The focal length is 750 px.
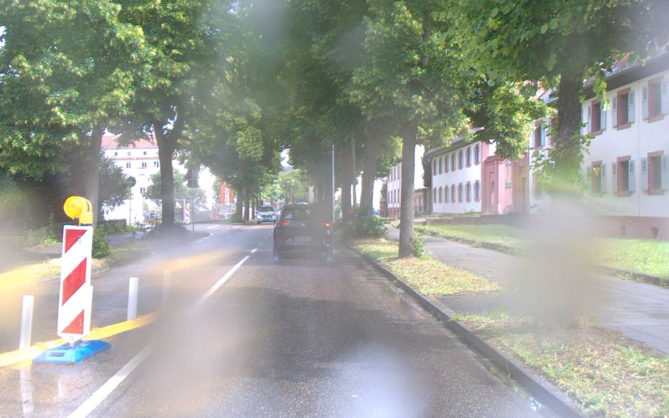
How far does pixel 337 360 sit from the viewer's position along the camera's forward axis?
7.28 m

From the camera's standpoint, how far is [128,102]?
60.6ft

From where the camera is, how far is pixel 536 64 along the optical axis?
8.46 meters

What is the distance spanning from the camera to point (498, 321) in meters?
8.97

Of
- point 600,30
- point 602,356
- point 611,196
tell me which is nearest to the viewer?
point 602,356

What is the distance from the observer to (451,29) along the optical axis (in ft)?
30.5

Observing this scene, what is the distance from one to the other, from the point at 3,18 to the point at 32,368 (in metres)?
13.3

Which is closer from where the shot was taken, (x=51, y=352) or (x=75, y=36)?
(x=51, y=352)

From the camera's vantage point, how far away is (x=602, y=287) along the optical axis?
12424 millimetres

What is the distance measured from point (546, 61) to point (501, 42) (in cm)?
53

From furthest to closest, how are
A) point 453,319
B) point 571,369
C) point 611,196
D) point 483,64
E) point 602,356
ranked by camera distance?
point 611,196 > point 453,319 > point 483,64 > point 602,356 > point 571,369

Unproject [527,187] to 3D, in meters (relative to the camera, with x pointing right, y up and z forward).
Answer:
(12.76, 1.36, 49.58)

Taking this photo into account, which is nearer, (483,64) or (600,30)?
(600,30)

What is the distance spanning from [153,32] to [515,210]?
34554 millimetres

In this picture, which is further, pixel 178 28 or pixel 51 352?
pixel 178 28

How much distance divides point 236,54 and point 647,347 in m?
30.8

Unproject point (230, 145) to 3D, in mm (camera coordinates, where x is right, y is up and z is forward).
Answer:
(-9447, 5516, 67374)

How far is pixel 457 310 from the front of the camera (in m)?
10.2

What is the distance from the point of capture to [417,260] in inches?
707

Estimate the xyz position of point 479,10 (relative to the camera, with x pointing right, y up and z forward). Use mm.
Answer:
(1813, 2378, 9394)

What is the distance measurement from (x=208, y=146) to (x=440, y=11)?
58572mm

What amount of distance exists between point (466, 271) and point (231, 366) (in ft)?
28.6

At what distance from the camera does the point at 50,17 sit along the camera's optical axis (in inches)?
662
